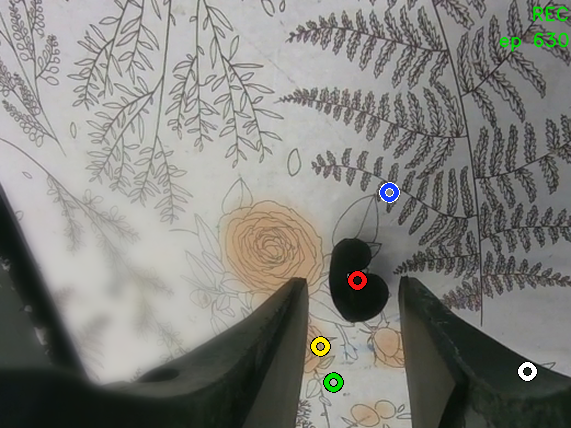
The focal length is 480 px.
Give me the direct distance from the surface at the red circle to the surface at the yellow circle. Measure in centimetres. Roughly 4.3 centimetres
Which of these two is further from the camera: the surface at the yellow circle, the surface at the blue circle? The surface at the yellow circle
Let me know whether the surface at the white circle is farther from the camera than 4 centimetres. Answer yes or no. Yes
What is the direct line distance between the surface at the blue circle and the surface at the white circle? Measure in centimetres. Roughly 8.4 centimetres
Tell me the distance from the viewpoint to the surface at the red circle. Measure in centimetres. Roughly 15.4 centimetres
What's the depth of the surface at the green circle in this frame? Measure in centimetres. Roughly 18.8 centimetres
